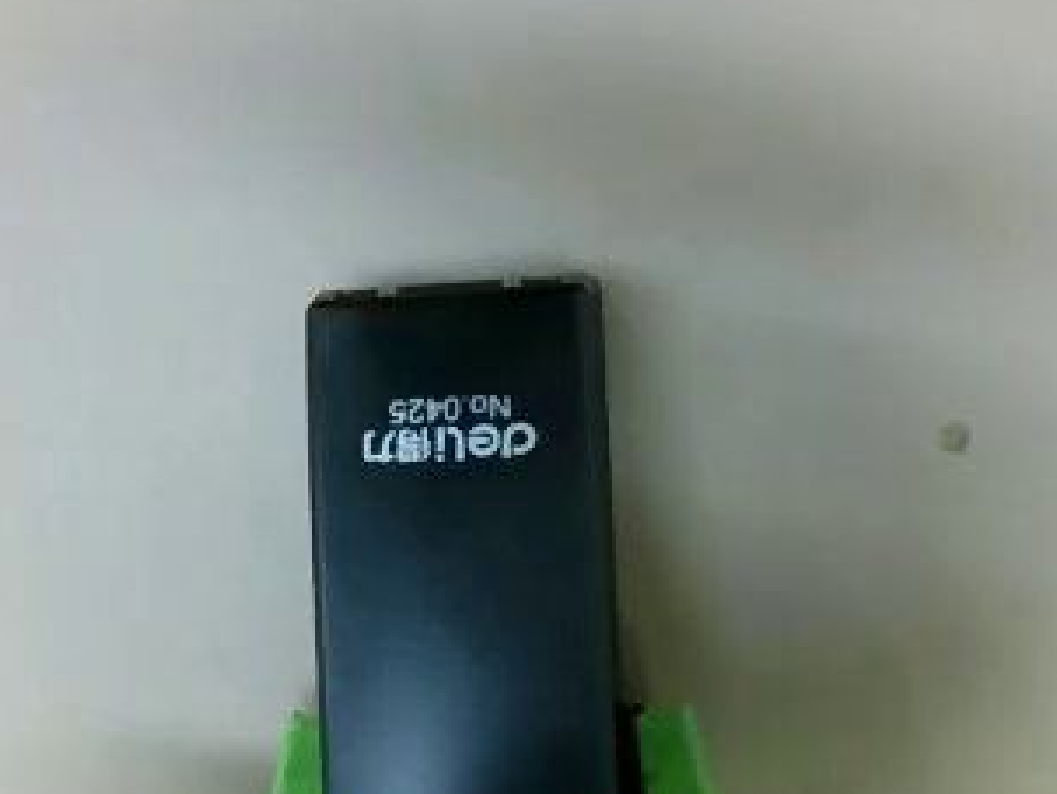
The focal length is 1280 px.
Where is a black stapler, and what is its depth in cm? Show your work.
Location: (470, 627)
Opposite edges: (321, 771), (632, 757)
Apparent size = sqrt((632 - 321)^2 + (771 - 757)^2) = 311 px
Physical size ≈ 3.0 cm
Depth = focal length * physical size / apparent size = 1280 * 3.0 / 311 = 12.3 cm
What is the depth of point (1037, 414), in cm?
14.4
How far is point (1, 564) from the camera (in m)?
0.160
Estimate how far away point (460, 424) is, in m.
0.120
